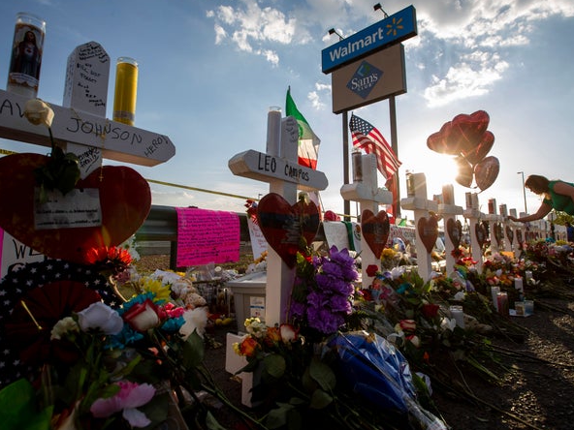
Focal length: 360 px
the yellow candle in jar @ (125, 90) broader than 5 inches No
Give me the depth of the yellow candle in jar @ (125, 90). A rough figure will do. 42 inches
